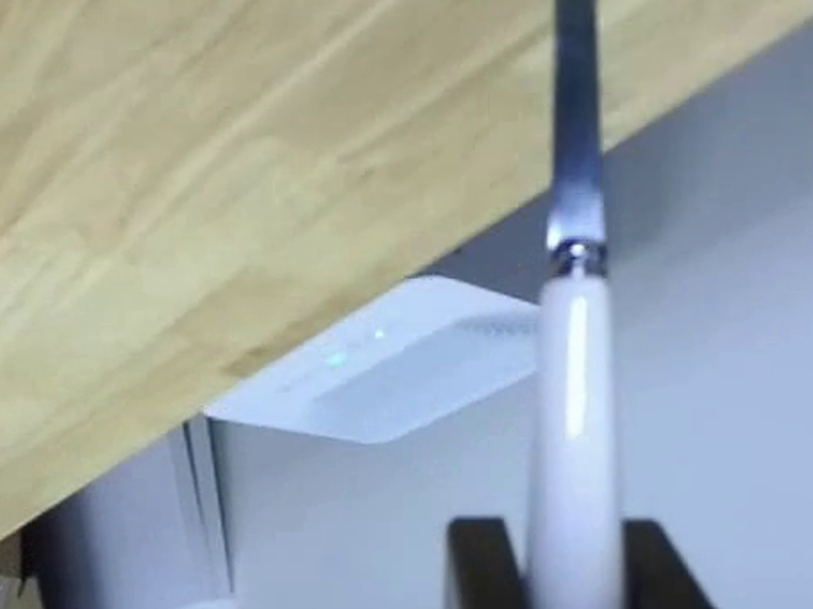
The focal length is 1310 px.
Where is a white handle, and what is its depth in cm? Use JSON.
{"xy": [576, 572], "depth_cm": 15.3}
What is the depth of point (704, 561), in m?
1.118
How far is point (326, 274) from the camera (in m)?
0.585
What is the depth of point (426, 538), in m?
1.405
